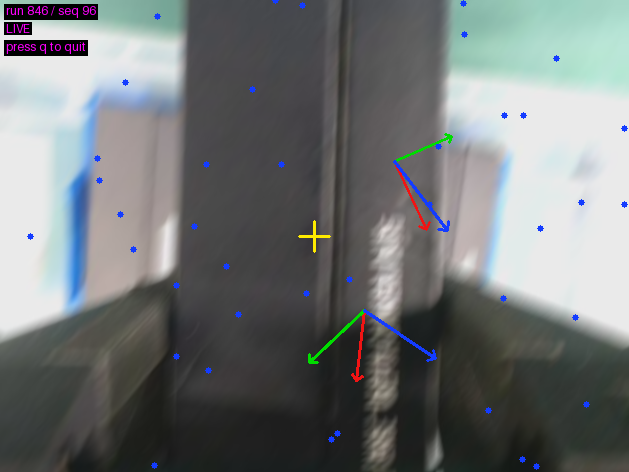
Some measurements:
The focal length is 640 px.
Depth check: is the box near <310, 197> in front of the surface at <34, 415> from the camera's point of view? no
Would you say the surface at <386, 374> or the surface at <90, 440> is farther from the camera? the surface at <386, 374>
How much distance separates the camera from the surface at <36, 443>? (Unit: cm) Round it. around 8 centimetres
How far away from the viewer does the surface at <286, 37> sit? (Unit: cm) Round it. around 10 centimetres
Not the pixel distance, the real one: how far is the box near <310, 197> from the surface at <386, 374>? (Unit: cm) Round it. around 3 centimetres
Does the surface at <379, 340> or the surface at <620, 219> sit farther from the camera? the surface at <620, 219>
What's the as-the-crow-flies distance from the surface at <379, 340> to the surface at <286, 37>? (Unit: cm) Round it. around 5 centimetres
